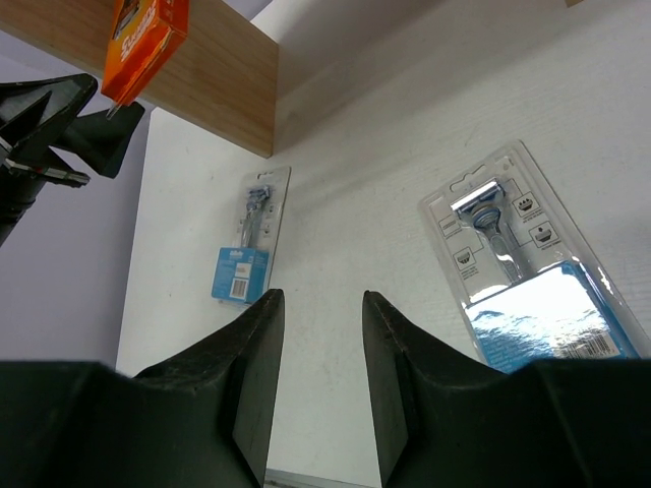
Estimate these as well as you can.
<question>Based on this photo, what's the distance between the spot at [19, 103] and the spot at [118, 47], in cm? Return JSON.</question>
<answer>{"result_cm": 9.0}</answer>
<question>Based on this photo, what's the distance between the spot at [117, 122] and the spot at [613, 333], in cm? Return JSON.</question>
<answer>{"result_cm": 42.5}</answer>
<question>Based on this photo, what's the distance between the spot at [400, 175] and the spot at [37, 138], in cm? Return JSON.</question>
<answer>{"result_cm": 31.3}</answer>
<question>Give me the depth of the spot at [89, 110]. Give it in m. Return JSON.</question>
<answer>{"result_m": 0.707}</answer>
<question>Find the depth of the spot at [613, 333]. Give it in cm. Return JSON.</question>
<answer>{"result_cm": 23.9}</answer>
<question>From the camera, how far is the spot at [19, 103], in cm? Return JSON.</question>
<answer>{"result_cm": 31.0}</answer>
